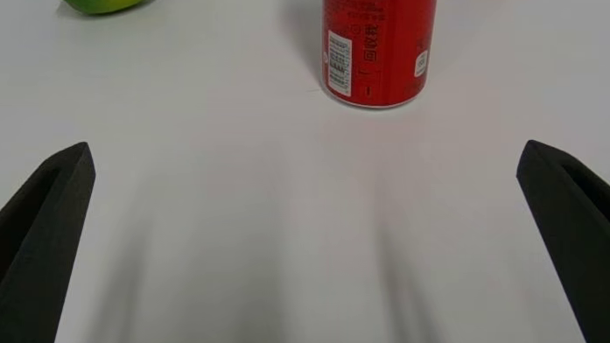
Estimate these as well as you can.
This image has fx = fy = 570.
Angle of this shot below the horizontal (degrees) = 42 deg
